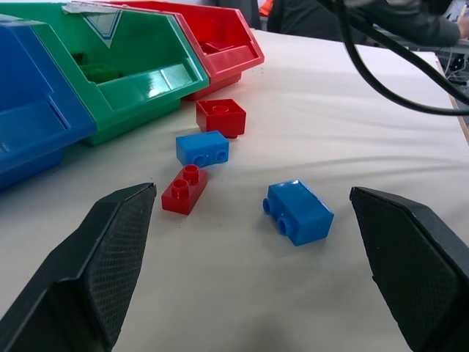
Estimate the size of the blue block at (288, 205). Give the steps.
True size ≈ 3.8 cm
Edges: (269, 186), (321, 238)
Size in pixels = √((321 − 269)² + (238 − 186)²) = 74 px
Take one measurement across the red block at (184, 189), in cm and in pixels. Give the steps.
True size ≈ 1.8 cm
Edges: (172, 182), (198, 198)
Size in pixels = √((198 − 172)² + (198 − 182)²) = 31 px
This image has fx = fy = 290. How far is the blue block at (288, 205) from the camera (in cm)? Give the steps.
Depth = focal length × true size / size in pixels = 290 × 3.8 / 74 = 14.9 cm
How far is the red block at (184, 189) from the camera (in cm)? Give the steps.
Depth = focal length × true size / size in pixels = 290 × 1.8 / 31 = 16.8 cm
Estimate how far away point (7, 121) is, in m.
0.142
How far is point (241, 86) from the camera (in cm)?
36.0
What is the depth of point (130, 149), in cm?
21.7
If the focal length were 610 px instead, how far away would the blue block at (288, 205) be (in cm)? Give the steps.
Depth = focal length × true size / size in pixels = 610 × 3.8 / 74 = 31.3 cm
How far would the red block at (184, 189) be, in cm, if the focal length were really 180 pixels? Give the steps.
Depth = focal length × true size / size in pixels = 180 × 1.8 / 31 = 10.5 cm
